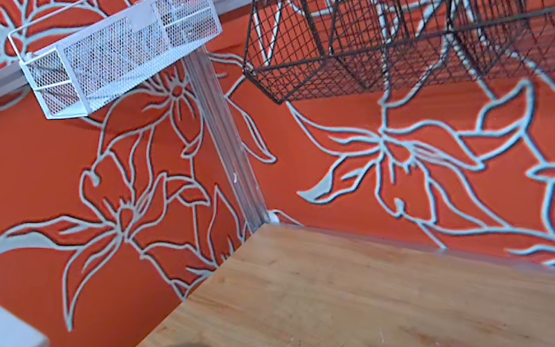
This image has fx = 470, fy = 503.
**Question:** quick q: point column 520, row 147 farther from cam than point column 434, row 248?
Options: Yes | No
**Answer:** No

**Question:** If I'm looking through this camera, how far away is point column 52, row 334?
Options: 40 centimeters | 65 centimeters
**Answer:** 65 centimeters

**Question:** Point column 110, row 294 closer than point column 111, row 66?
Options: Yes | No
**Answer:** No

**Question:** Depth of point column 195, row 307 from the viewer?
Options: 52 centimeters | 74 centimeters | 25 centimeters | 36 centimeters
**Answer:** 74 centimeters

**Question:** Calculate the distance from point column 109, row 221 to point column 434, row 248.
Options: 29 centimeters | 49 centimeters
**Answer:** 49 centimeters

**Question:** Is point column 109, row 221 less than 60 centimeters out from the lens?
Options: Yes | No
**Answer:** No

